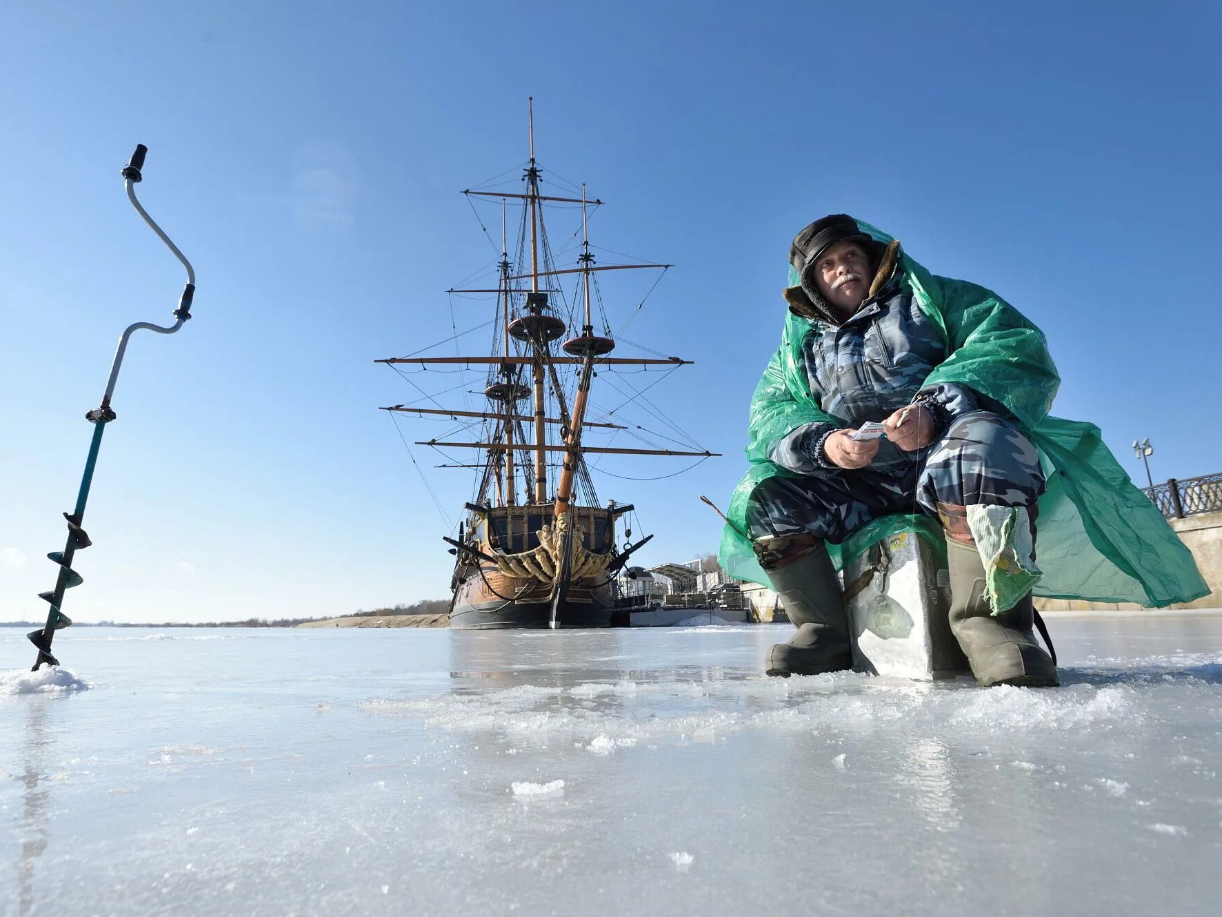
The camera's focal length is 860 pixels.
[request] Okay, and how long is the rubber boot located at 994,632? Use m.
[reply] I'd put the rubber boot located at 994,632 at 0.36 metres.
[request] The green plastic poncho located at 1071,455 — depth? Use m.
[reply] I'd say 2.09 metres.
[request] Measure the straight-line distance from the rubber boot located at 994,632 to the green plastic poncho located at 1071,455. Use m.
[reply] Around 0.58 metres, point to point.
